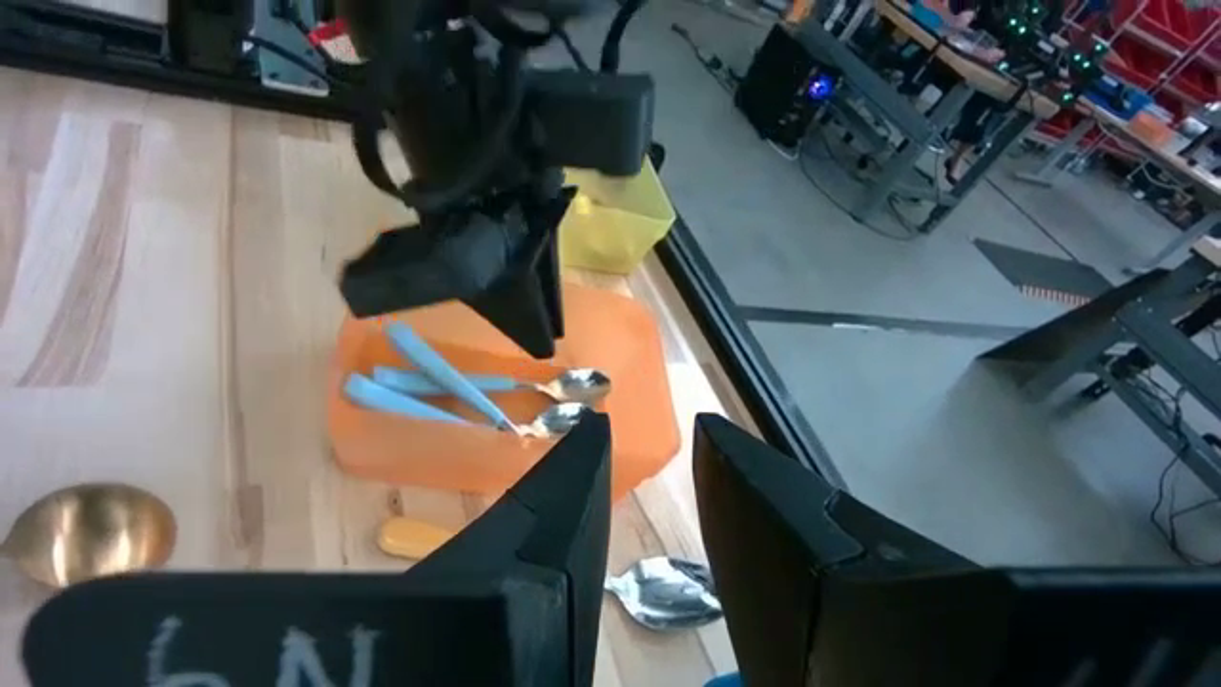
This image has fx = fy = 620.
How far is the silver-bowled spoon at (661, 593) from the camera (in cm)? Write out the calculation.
Actual size ≈ 3.8 cm
Edge pixels: (650, 557), (672, 628)
Size in the image = √((672 - 650)² + (628 - 557)²) = 74 px
Depth = focal length × actual size / size in the image = 620 × 3.8 / 74 = 31.8 cm
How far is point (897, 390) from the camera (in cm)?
225.2
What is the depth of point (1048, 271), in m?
3.806
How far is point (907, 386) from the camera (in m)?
2.296
